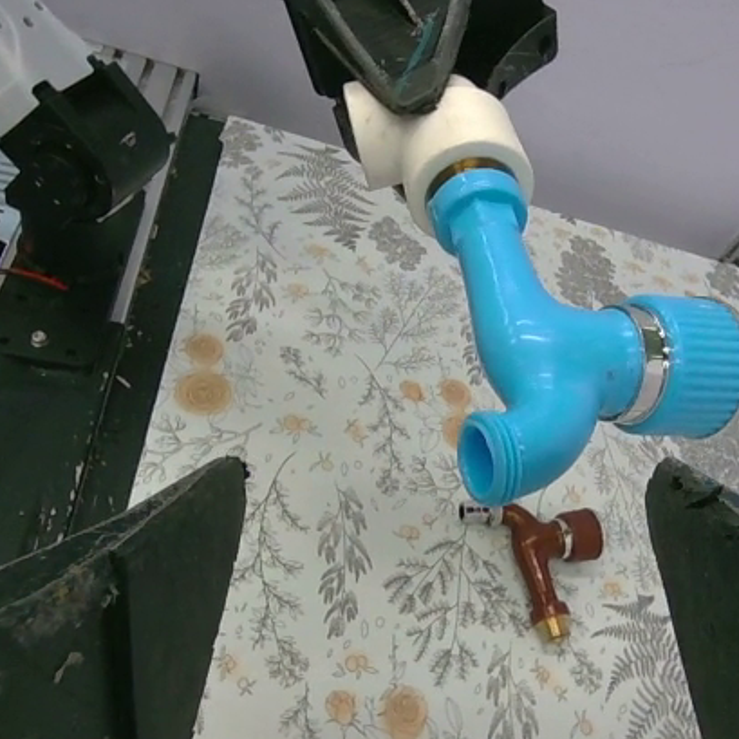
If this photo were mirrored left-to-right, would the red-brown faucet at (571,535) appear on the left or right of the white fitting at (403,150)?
left
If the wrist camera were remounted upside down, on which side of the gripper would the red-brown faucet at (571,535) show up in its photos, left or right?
left
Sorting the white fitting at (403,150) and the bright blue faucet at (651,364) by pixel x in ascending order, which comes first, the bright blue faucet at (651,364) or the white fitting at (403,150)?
the white fitting
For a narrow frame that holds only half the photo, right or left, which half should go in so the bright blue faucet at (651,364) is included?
right
